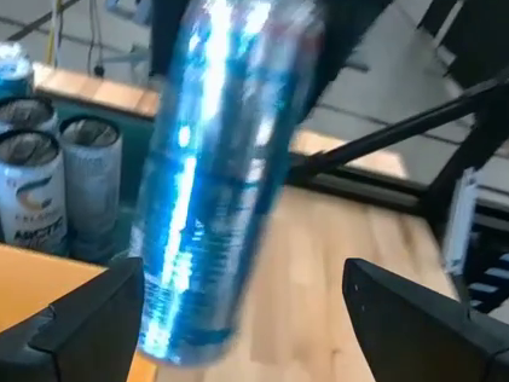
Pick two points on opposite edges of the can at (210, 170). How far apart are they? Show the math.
Physical span: about 4.7 cm
Edges: (149, 155), (280, 188)
Apparent span = sqrt((280 - 149)^2 + (188 - 155)^2) = 135 px
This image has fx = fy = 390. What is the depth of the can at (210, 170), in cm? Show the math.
Distance from the camera = focal length * physical span / apparent span = 390 * 4.7 / 135 = 13.6 cm
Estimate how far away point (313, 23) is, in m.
0.122
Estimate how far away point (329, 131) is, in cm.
255.4
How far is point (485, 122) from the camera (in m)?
0.516
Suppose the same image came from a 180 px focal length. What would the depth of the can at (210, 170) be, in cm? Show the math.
Distance from the camera = focal length * physical span / apparent span = 180 * 4.7 / 135 = 6.3 cm
